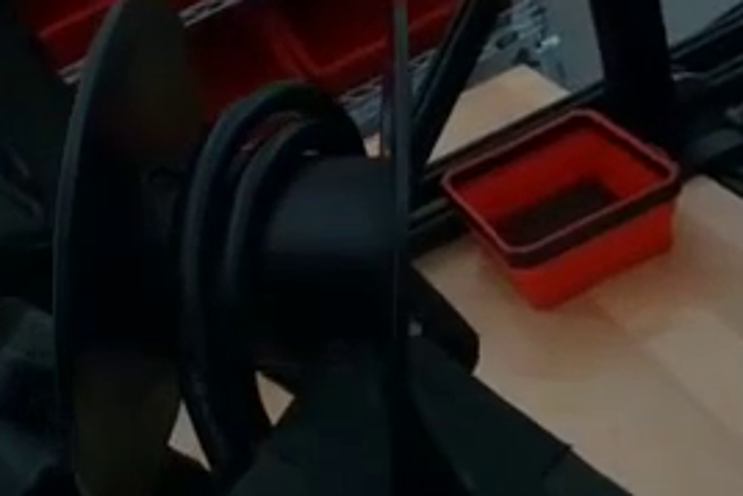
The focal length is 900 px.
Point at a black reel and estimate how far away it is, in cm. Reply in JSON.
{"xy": [228, 225], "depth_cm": 13.1}
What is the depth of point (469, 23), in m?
0.558
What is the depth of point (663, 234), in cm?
52.8
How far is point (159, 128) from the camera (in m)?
0.139
